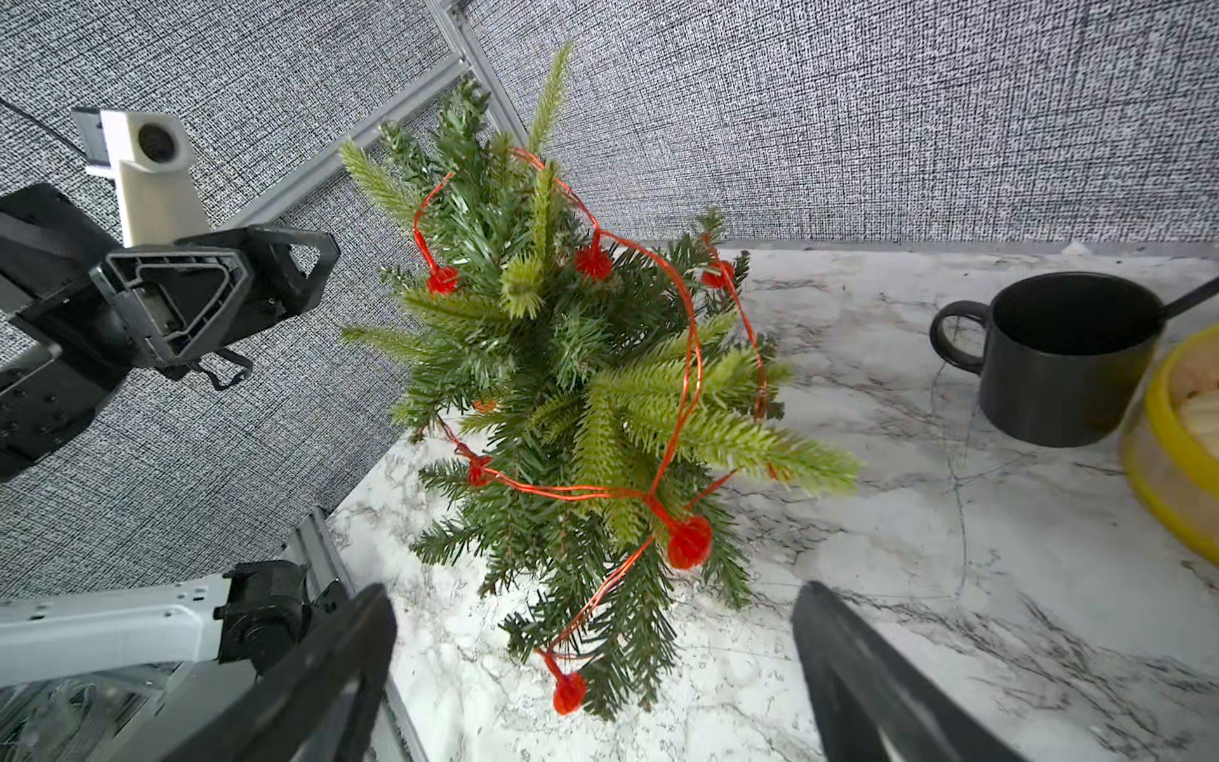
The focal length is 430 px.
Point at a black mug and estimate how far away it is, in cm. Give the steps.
Pixel: (1068, 370)
Endpoints: (1073, 272), (1073, 447)
Size in pixels = 447 - 272 = 175 px
Real size ≈ 12.2 cm
Depth = focal length × real size / size in pixels = 430 × 12.2 / 175 = 30.0 cm
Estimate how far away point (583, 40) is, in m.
0.648
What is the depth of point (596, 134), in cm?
76.3
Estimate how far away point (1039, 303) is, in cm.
32.6
